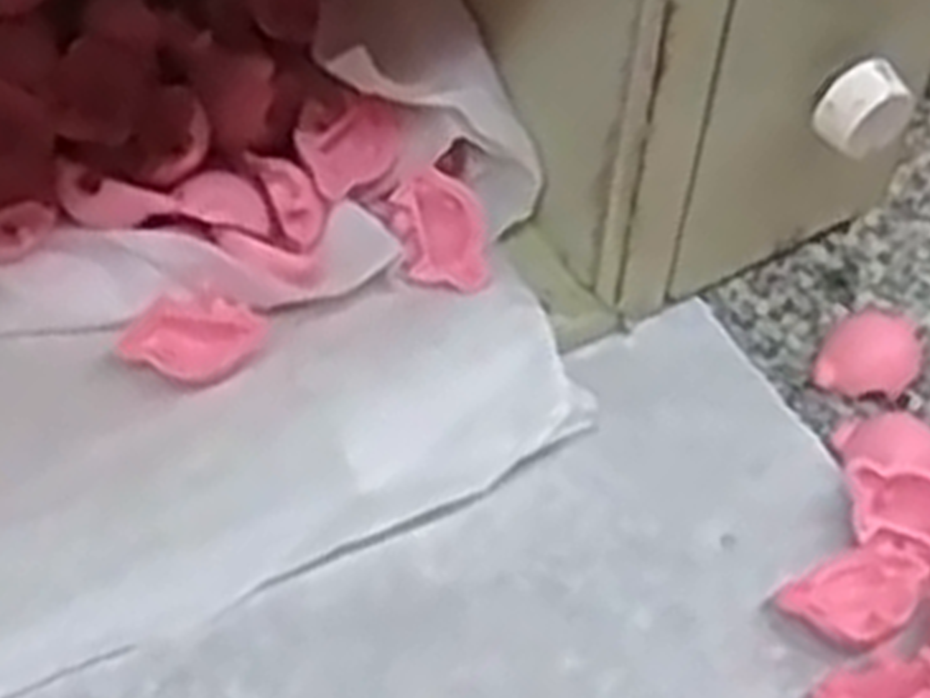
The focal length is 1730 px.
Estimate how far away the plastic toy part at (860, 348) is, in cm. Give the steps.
Edges: (813, 360), (923, 360)
Actual size ≈ 3.2 cm
Size in the image = 923 - 813 = 110 px
Distance = focal length · actual size / size in the image = 1730 · 3.2 / 110 = 50.3 cm
